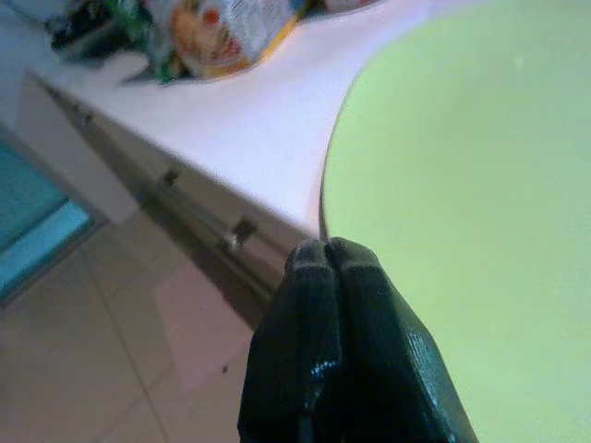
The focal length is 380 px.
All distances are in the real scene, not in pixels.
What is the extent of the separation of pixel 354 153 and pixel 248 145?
0.099m

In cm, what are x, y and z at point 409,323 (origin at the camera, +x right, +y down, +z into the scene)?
(2.0, 1.8, 6.6)

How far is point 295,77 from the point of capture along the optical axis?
11.30 inches

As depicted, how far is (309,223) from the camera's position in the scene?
0.166 metres

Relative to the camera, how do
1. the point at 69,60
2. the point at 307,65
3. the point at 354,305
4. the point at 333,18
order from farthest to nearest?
the point at 69,60, the point at 333,18, the point at 307,65, the point at 354,305

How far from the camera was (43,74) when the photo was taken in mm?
1006

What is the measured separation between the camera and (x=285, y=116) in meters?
0.249

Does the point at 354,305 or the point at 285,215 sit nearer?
the point at 354,305

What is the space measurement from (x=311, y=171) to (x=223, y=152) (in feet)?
0.278

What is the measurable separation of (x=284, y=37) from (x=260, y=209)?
0.240m

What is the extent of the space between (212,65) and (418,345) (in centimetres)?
35.1

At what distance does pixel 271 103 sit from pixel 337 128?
11.5 centimetres

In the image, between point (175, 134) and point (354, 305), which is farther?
point (175, 134)

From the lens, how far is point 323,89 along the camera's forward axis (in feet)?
0.832

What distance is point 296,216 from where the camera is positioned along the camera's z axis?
0.572 ft

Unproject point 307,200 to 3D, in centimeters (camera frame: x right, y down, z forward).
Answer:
(0.5, -1.0, 17.9)

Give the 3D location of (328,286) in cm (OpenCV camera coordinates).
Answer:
(0.6, 1.2, 7.2)

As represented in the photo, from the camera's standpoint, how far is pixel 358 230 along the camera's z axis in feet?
0.455

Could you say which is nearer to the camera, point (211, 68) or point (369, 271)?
point (369, 271)

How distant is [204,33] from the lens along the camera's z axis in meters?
0.326

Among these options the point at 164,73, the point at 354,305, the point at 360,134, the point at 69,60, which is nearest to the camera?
the point at 354,305

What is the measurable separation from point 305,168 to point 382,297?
13.7 centimetres

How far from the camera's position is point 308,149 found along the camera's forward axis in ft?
0.689
